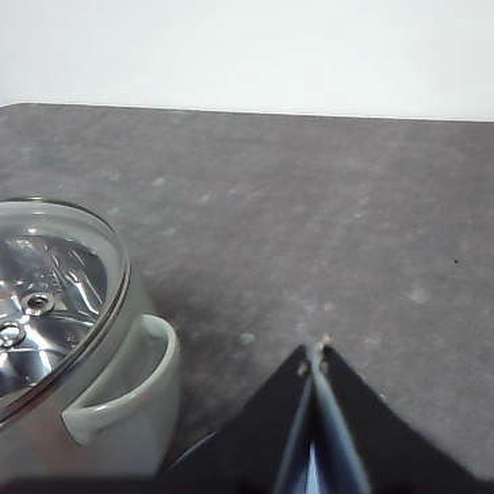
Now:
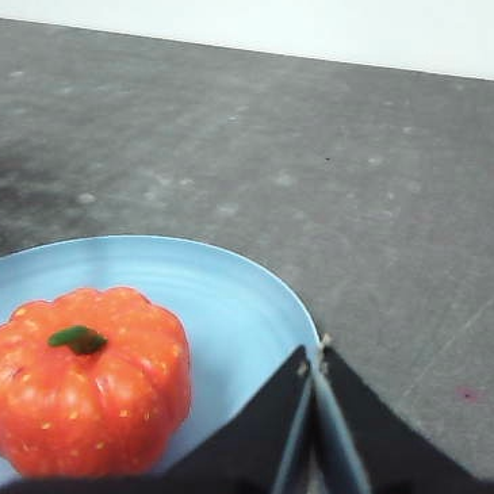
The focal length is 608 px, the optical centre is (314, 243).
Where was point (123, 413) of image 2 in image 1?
out of view
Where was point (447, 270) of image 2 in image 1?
out of view
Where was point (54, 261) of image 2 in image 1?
hidden
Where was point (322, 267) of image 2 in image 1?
[472, 410]
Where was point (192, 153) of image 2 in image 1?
[329, 268]
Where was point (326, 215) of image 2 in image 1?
[466, 340]
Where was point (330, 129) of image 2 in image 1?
[454, 219]
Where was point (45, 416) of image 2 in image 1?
out of view
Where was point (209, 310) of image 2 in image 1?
hidden
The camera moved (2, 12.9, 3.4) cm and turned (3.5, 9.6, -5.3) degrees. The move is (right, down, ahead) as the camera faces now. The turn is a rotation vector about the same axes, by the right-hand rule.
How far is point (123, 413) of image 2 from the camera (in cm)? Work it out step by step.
Match in image 1: out of view, so can't triangulate
Depth ≈ 21.6 cm
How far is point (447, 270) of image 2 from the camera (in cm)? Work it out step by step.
Match in image 1: out of view, so can't triangulate
Depth ≈ 38.3 cm
